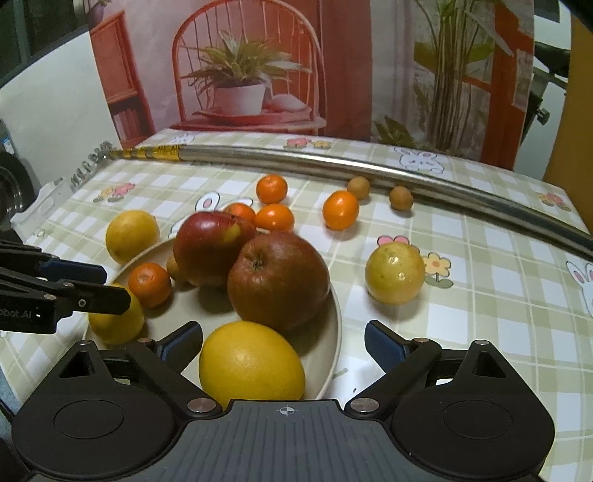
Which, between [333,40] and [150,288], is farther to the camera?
[333,40]

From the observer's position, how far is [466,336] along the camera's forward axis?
0.175 metres

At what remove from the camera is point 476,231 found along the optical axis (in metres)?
0.253

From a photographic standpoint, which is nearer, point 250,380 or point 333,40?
point 250,380

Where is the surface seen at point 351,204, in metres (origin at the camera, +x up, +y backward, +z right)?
(0.052, -0.259, 0.066)

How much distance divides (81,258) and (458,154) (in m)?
0.782

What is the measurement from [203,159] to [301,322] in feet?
1.124

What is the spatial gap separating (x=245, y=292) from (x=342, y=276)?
102mm

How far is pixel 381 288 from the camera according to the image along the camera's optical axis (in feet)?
0.627

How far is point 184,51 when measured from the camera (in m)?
0.557

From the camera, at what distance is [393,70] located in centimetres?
47.6

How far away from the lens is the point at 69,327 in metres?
0.218

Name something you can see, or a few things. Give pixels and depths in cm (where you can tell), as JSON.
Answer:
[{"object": "mandarin", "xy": [150, 284], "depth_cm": 20.4}, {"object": "beige plate", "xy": [334, 334], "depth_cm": 17.2}, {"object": "checked tabletop", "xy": [482, 334]}, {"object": "guava", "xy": [395, 273], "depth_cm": 18.5}]

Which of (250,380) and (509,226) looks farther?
(509,226)

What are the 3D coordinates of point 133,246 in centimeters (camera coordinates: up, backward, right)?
(1.2, -23.9, -14.4)

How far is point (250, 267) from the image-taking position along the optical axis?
6.60 inches

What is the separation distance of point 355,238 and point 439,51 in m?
0.520

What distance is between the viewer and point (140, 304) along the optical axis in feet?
0.653
